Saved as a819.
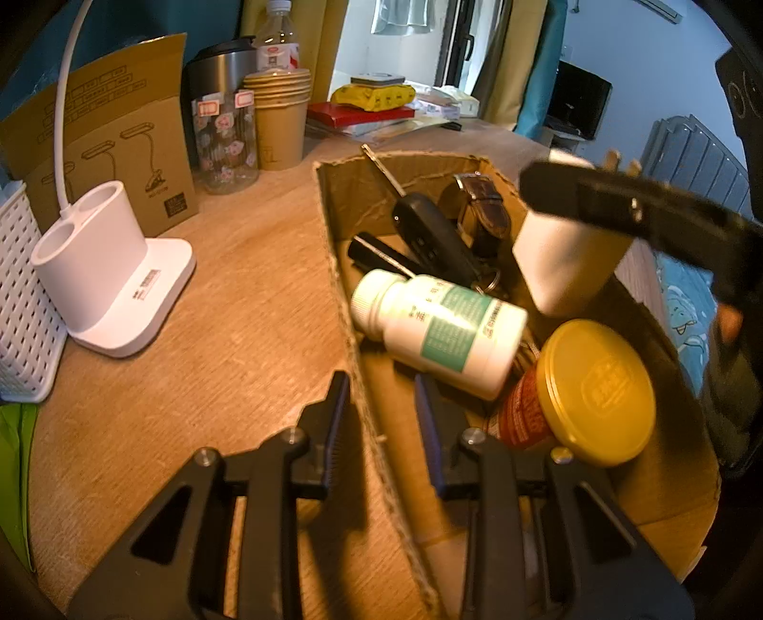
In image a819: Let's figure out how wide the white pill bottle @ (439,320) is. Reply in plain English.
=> Roughly 4.1 cm.
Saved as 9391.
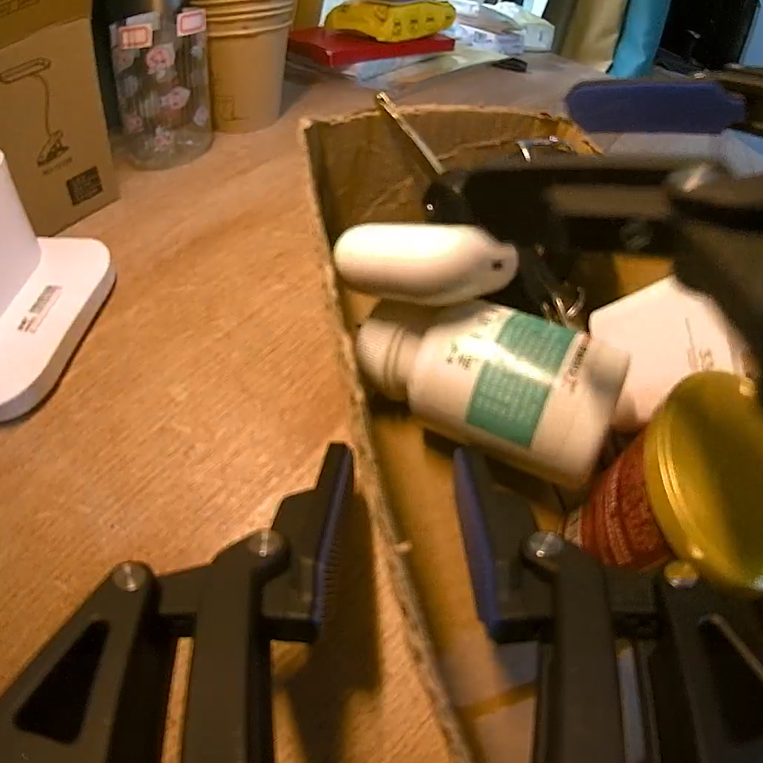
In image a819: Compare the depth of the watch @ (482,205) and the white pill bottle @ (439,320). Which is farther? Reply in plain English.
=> The farther one is the watch.
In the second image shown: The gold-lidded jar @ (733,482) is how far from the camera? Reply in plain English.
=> 7.3 cm or so.
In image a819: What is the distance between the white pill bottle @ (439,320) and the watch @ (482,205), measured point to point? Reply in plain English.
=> It comes to 7.5 cm.
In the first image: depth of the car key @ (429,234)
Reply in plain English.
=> I'd estimate 15.4 cm.
